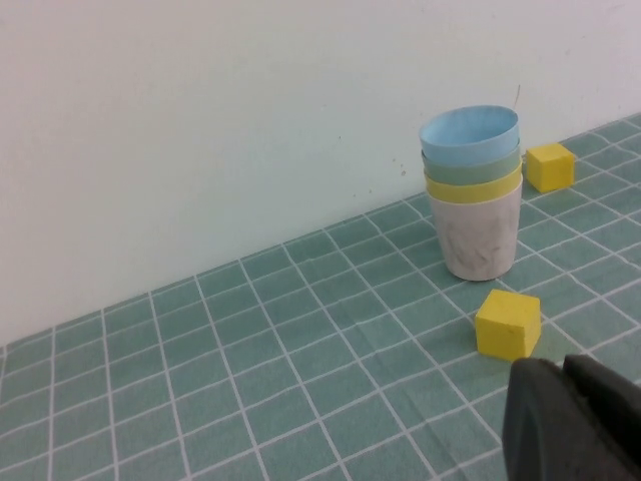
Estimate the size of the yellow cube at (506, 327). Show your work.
Actual size ≈ 4.9 cm
Endpoints: (501, 357), (514, 293)
Apparent size = √((514 − 501)² + (357 − 293)²) = 65 px
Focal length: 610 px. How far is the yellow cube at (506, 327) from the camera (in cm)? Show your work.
Depth = focal length × actual size ÷ apparent size = 610 × 4.9 ÷ 65 = 46.0 cm
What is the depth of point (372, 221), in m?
0.669
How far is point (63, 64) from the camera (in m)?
0.513
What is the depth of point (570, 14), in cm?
66.5
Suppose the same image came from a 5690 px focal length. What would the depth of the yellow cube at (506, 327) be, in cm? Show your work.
Depth = focal length × actual size ÷ apparent size = 5690 × 4.9 ÷ 65 = 428.9 cm
